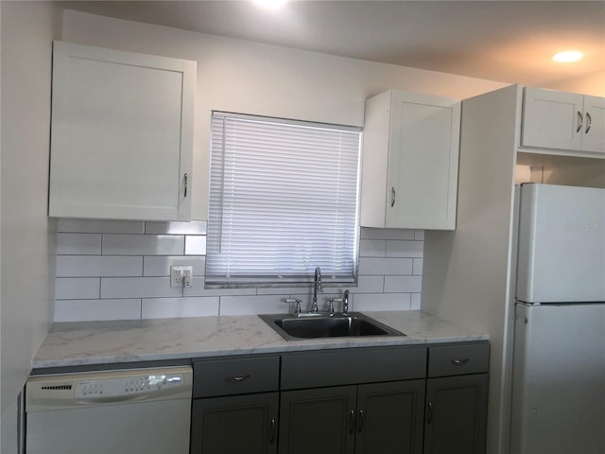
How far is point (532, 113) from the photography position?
2338 mm

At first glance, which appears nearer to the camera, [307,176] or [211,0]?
[211,0]

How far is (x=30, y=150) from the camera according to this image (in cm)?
165

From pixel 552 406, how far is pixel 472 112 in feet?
5.09

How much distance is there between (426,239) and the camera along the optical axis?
3.00m

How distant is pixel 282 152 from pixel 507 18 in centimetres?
128

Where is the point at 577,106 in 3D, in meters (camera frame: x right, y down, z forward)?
(1.39, -0.61, 2.45)

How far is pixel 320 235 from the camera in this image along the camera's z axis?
2852 mm

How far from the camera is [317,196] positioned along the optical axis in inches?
111

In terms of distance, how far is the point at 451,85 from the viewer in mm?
3008

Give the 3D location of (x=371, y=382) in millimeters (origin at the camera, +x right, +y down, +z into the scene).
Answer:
(320, 726, 2268)

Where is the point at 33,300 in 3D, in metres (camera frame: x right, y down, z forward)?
(-0.98, 0.27, 1.78)

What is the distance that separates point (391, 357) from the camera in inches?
90.6

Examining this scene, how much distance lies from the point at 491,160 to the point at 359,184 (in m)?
0.75

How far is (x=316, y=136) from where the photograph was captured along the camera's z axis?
2.80 metres

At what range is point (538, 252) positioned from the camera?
7.51 ft

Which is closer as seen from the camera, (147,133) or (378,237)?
(147,133)

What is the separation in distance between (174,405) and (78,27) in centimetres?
179

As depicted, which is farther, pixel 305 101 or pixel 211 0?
pixel 305 101

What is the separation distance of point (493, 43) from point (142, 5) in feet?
5.59

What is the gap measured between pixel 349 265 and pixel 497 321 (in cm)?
89
